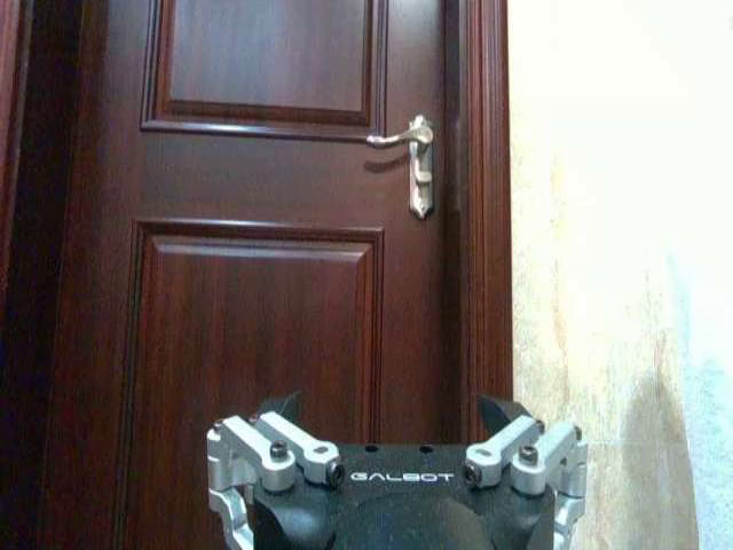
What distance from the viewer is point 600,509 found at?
1.840ft

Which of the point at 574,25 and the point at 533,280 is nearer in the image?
the point at 533,280

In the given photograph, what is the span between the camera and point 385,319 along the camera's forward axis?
66.5 cm

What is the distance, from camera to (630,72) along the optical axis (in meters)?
0.637

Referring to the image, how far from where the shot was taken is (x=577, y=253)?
0.598m

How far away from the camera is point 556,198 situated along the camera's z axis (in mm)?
604

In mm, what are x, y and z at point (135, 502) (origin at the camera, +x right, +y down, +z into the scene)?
(-397, 286, 616)

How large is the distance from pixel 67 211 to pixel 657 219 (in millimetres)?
998

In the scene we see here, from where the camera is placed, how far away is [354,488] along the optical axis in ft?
0.406

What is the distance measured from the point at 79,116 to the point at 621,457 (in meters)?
1.001

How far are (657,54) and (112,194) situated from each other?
0.966 metres

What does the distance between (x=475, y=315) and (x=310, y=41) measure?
48.8cm

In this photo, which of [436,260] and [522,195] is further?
[436,260]

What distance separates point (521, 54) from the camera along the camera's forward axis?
0.626 meters

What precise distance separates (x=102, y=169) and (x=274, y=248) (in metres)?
0.319

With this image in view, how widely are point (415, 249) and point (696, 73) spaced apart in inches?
20.93

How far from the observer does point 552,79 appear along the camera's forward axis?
62.6cm

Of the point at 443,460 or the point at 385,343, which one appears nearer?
the point at 443,460

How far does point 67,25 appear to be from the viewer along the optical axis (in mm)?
641

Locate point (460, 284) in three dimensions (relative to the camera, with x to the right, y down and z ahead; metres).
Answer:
(0.140, 0.012, 0.597)

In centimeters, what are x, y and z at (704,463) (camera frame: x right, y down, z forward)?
(51.4, 22.1, 57.7)
